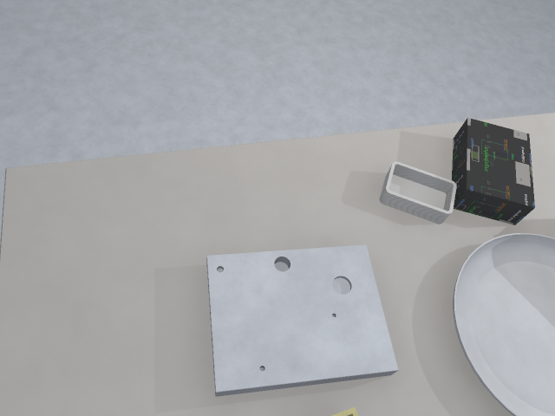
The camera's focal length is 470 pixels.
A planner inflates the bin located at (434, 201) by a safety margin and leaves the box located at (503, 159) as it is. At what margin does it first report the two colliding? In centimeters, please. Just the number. 0.4
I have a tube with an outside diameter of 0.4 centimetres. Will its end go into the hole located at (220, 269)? yes
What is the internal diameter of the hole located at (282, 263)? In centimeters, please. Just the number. 2.0
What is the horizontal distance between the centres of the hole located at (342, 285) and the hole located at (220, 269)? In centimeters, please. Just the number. 14.7
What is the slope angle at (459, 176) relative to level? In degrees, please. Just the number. 90
